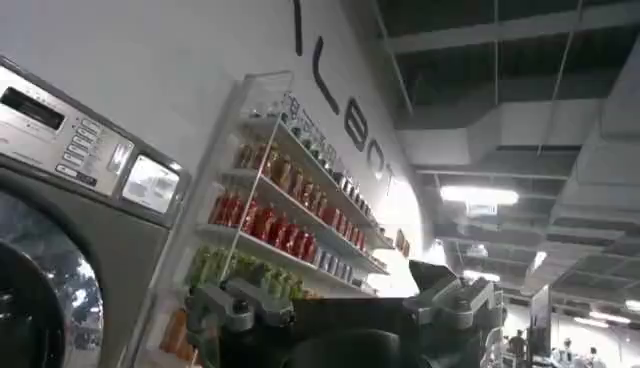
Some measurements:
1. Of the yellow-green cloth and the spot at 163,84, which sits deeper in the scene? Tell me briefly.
This image doesn't seem to have a yellow-green cloth in it.
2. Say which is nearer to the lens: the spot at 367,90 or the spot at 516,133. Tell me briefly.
The spot at 367,90 is the nearer one.
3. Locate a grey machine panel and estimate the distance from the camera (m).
60,130, 0.5 m
